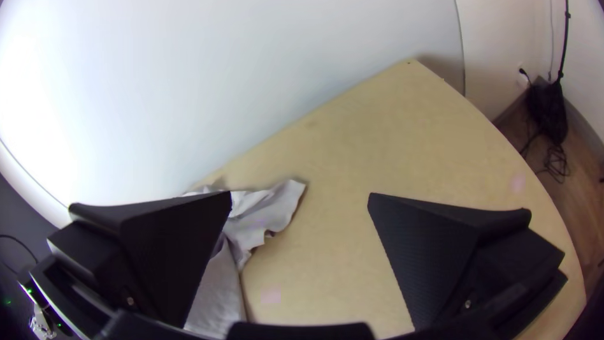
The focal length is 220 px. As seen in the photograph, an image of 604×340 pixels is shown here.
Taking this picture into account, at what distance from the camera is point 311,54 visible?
462mm

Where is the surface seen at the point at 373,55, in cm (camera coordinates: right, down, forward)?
(18.7, -29.1, 49.1)

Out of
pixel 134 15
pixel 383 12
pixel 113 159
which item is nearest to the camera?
pixel 134 15

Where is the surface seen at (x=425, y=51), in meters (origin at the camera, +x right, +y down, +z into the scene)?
(0.371, -0.339, 0.503)

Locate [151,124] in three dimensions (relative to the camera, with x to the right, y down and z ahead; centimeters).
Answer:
(-41.3, -11.1, 49.0)

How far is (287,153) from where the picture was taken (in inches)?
19.88

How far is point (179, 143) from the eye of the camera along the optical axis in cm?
55.7

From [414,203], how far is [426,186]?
27.3 centimetres

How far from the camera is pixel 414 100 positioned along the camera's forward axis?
389 mm

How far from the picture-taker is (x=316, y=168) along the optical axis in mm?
438

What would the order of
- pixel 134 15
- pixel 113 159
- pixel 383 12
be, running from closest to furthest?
1. pixel 134 15
2. pixel 383 12
3. pixel 113 159

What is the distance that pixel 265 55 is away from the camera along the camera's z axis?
1.446 feet

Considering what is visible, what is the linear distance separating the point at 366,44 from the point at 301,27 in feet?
0.575

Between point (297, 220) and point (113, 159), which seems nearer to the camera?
point (297, 220)

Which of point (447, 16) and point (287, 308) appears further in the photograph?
point (447, 16)

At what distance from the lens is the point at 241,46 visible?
0.412 metres

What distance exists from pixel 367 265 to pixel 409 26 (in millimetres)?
570

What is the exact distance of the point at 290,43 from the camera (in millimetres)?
433

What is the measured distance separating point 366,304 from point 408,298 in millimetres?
242

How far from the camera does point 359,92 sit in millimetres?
483

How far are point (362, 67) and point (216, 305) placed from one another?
663 millimetres

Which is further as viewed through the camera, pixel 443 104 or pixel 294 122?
pixel 294 122

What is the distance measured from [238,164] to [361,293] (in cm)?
44.7
